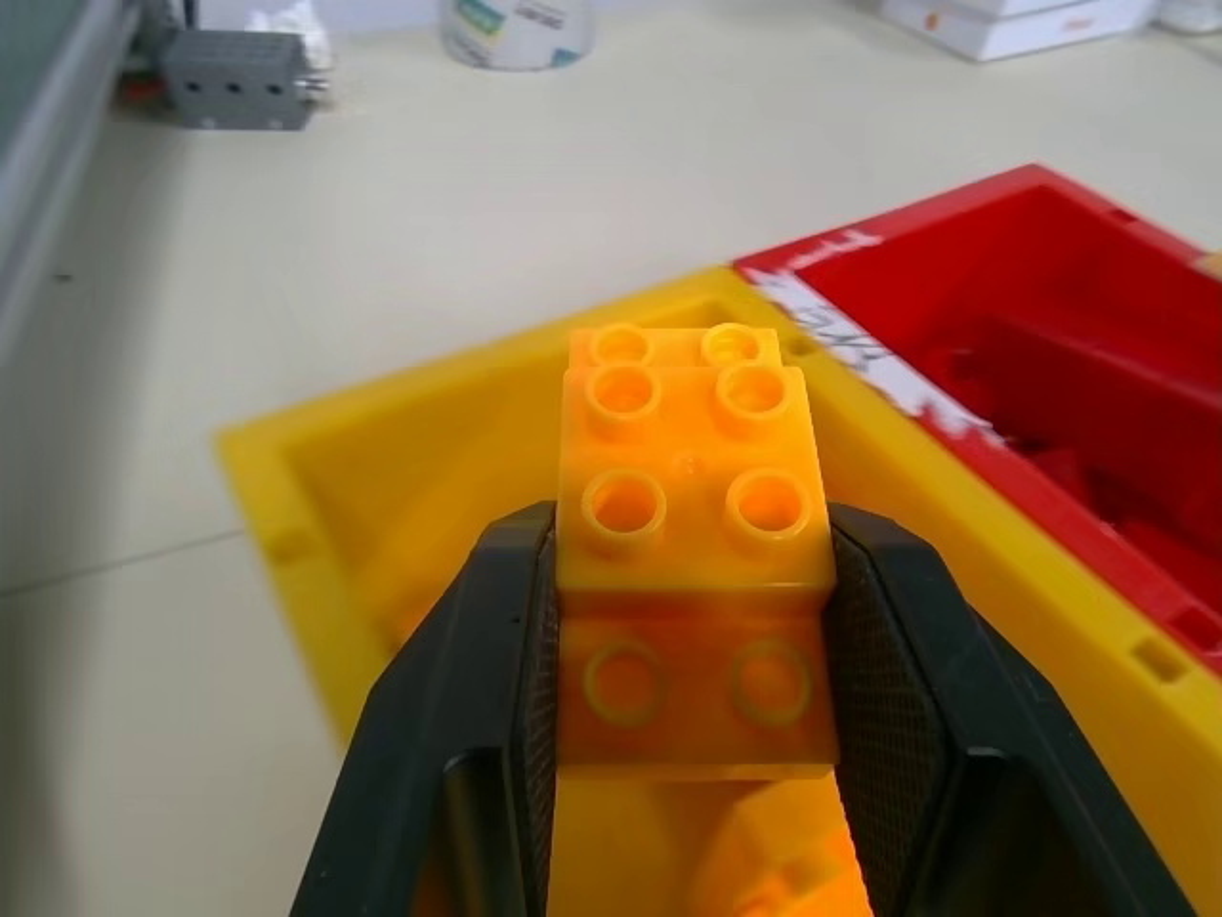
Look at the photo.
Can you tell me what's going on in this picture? A black gripper is holding orange studded toy bricks above an open plastic bin on a pale tabletop.
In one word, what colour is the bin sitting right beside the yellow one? Red
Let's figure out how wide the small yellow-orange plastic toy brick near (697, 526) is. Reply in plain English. Roughly 0.032 metres.
